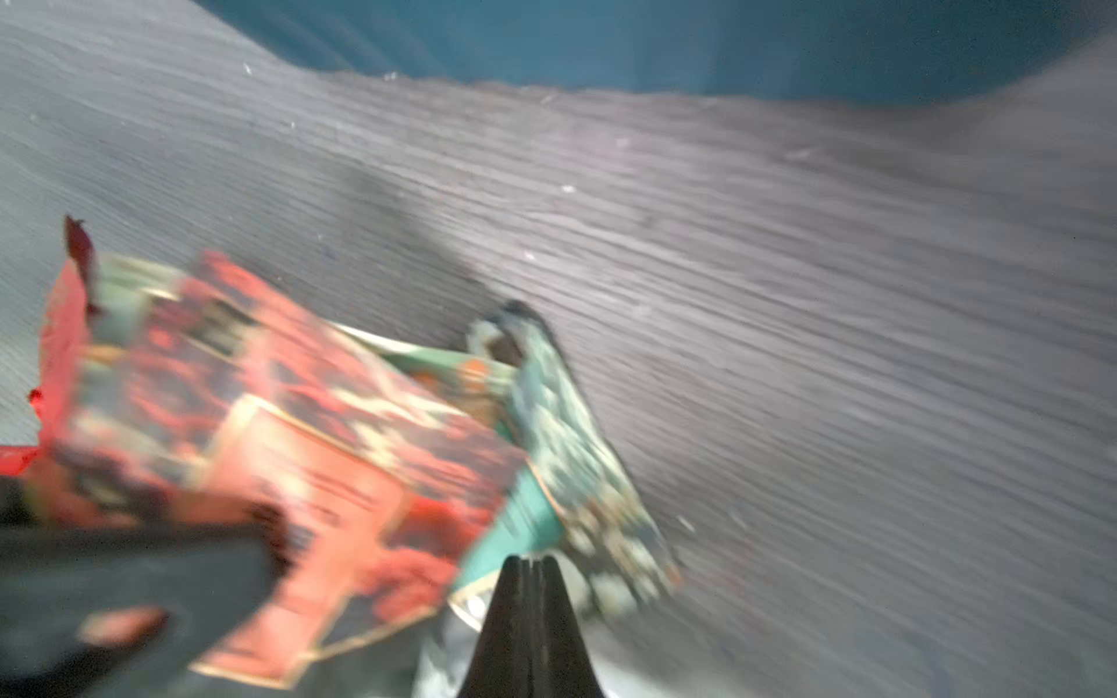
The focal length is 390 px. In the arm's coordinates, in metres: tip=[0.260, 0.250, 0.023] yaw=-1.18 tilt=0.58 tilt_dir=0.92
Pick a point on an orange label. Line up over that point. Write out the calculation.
Orange label: pixel (343, 500)
Spot straight below the gripper: (558, 552)
Error right in the image ≈ -0.036 m
Error up in the image ≈ 0.021 m
Image right, in the arm's axes = (cos(yaw), sin(yaw)) = (cos(-1.18), sin(-1.18)) = (0.381, -0.925)
Image up, in the arm's axes = (-sin(yaw), cos(yaw)) = (0.925, 0.381)
Move = error right · image right + error up · image up = -0.036 · (0.381, -0.925) + 0.021 · (0.925, 0.381) = (0.006, 0.041) m
New position = tip + move = (0.260, 0.250) + (0.006, 0.041) = (0.266, 0.291) m
Length of the move = √(0.006² + 0.041²) = 0.041 m
Lined up to begin with (within 0.02 m)? 0.041 ≥ 0.02, so no
